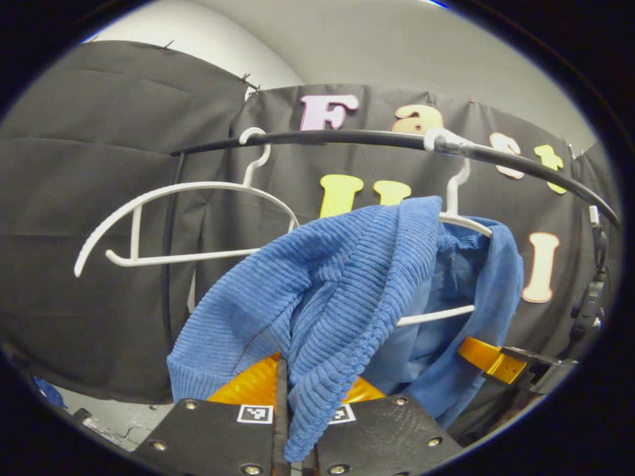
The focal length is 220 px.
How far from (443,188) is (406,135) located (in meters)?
0.658

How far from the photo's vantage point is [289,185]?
2.933ft

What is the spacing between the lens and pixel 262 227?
2.916 ft

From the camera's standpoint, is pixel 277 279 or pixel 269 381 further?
pixel 277 279

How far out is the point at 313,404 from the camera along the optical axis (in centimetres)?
7.0

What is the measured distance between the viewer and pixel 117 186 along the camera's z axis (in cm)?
56.1

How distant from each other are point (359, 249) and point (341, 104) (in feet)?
3.425

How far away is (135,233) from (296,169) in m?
0.813

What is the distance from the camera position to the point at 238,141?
0.277 meters

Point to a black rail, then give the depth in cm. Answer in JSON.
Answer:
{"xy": [335, 137], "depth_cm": 22.6}

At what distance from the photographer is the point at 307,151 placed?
0.888 meters

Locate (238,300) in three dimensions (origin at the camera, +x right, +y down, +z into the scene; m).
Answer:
(-0.047, 0.043, 0.121)

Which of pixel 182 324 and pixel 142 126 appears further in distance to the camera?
pixel 182 324

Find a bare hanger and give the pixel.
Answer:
(176, 222)

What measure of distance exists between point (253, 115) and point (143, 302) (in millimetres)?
1214

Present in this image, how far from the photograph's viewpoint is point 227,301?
4.77 inches

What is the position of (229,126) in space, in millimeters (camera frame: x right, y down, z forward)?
(-464, -703, 984)

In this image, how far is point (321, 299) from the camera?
12.6 centimetres

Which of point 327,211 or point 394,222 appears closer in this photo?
point 394,222
